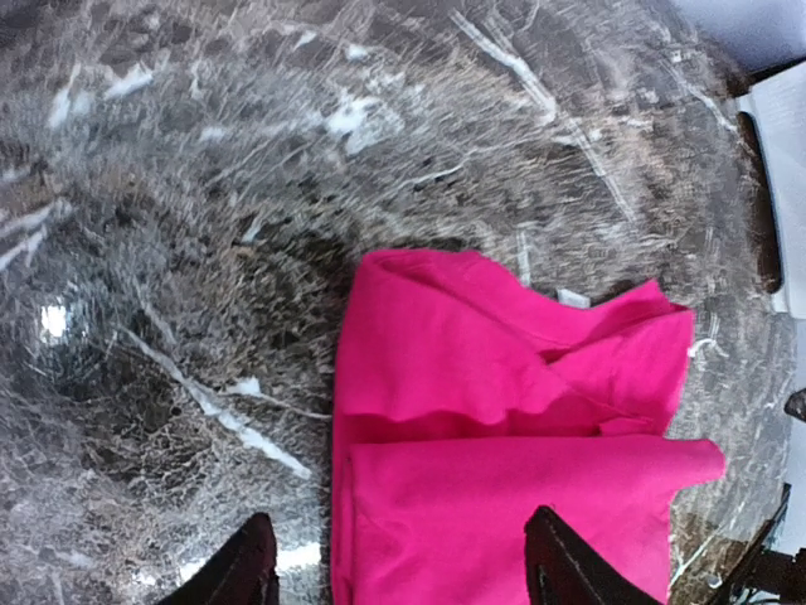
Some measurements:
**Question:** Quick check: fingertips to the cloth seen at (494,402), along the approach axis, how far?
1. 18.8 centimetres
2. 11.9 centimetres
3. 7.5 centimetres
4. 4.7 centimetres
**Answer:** 3

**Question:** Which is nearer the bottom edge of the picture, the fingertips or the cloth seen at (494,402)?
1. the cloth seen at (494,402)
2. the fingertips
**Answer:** 2

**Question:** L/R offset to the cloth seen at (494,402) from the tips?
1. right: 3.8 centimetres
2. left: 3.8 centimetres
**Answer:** 1

